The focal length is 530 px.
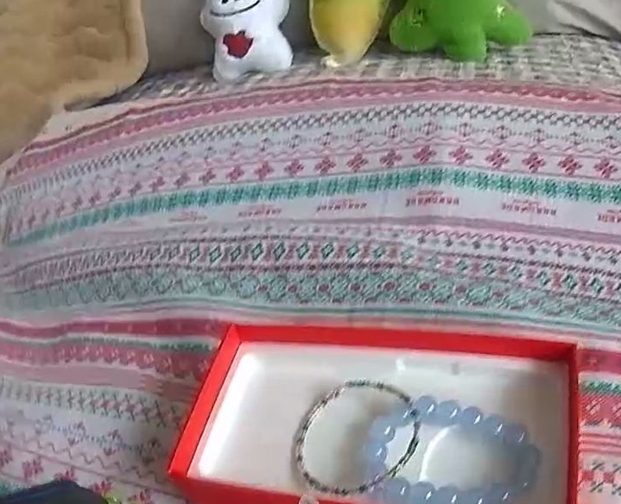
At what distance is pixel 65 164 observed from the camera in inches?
24.18

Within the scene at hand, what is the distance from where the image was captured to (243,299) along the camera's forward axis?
14.30 inches

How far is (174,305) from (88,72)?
0.601m

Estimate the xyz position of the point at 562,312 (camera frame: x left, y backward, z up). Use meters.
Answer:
(-0.148, -0.289, -0.029)

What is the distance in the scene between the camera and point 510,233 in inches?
14.22

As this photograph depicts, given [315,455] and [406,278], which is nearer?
[315,455]

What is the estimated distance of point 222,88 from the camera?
0.624 m

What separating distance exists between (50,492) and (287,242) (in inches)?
10.69

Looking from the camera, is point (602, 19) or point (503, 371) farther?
point (602, 19)

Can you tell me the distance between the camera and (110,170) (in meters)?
0.570

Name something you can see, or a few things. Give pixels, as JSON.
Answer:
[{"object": "chunky pale blue bead bracelet", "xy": [450, 455]}, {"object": "thin multicolour bead bracelet", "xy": [355, 436]}]

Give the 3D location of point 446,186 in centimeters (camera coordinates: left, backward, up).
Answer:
(-10.1, -39.7, 5.3)

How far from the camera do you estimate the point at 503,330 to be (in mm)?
286

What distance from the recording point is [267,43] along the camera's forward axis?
0.665 metres

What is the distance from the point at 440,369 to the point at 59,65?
0.843m

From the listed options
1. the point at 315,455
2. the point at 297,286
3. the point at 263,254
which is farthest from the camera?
the point at 263,254

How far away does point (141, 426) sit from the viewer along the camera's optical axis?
301mm

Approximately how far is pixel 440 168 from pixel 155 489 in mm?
308
